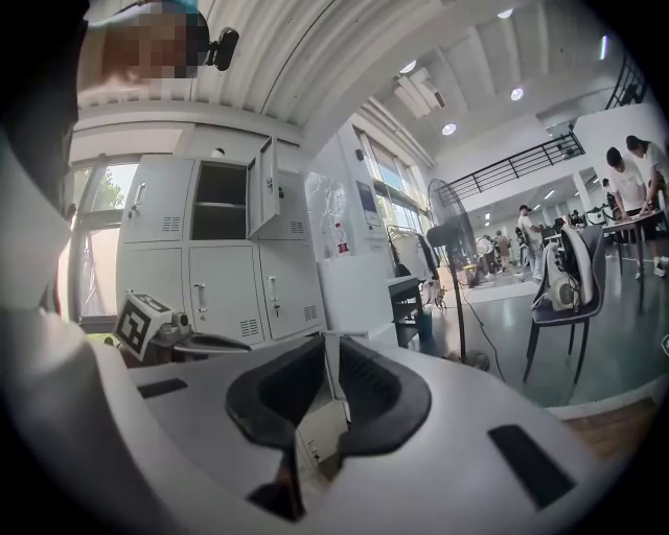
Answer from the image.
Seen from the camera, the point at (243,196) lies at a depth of 73.9 centimetres.
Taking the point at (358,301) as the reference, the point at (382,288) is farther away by 17.1 centimetres.
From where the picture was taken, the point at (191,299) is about 46.9 centimetres away.
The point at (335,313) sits 81.9 centimetres from the camera.
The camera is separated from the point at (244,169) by 71.9 centimetres.
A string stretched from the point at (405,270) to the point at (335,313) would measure 159.5 centimetres.
